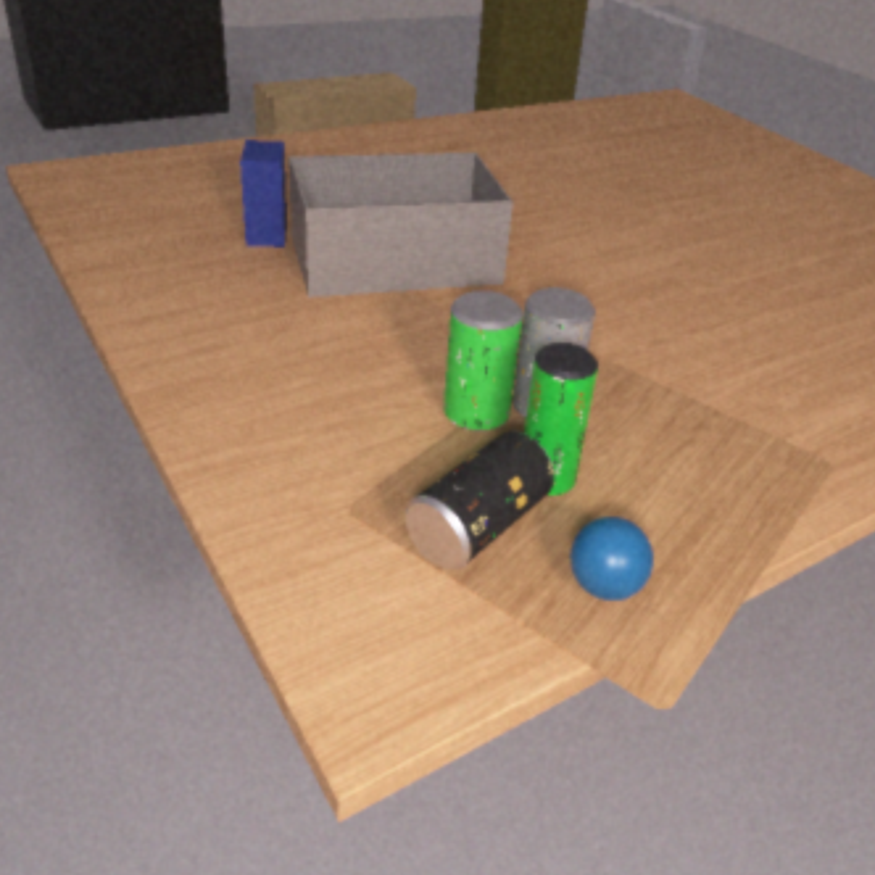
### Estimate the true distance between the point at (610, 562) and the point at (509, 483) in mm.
105 mm.

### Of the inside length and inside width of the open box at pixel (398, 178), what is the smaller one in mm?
147 mm.

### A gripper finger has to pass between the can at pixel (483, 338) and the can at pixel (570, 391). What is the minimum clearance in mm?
54 mm.

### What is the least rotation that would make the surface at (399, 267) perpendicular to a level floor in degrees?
0°.

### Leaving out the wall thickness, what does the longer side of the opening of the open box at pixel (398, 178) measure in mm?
234 mm.

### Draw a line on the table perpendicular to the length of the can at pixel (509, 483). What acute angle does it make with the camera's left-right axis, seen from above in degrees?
39°.

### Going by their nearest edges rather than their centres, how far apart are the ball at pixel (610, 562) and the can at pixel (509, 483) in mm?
51 mm.

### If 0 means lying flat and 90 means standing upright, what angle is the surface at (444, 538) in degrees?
89°.

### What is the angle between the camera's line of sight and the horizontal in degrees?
39°.

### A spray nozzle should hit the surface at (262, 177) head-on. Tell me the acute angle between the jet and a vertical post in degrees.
90°.

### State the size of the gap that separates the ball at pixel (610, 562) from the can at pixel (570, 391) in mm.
73 mm.

